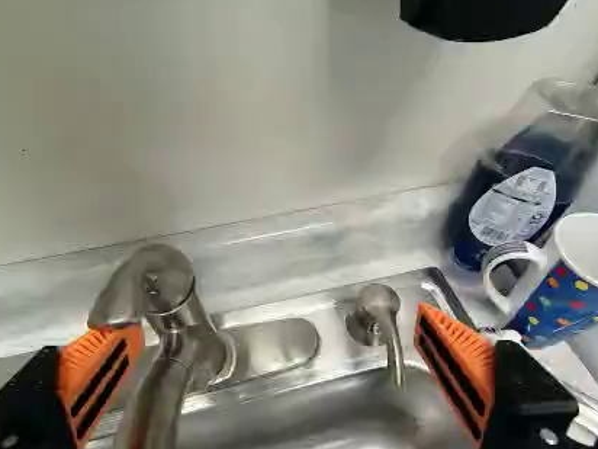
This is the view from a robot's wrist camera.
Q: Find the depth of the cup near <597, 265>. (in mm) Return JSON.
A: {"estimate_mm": 289}
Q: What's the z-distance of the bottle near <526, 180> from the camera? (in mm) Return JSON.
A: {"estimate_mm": 306}
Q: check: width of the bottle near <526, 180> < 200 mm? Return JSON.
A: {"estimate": true}
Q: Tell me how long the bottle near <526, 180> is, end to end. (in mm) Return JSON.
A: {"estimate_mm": 209}
